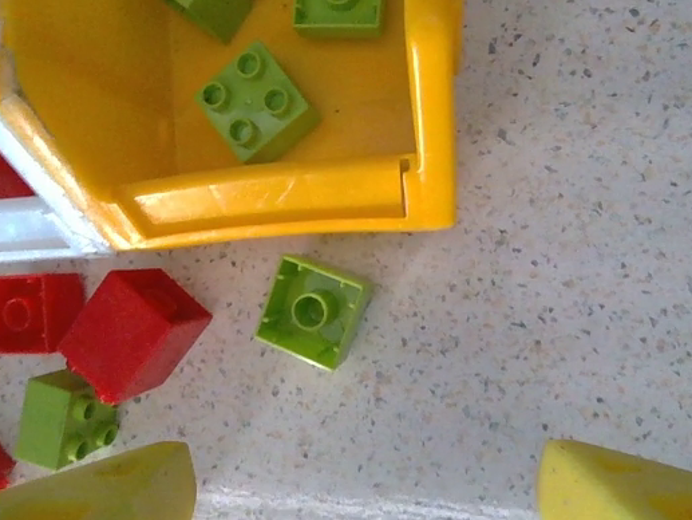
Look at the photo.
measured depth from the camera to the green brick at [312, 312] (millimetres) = 187
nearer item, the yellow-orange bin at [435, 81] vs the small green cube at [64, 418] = yellow-orange bin
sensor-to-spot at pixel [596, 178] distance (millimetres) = 180
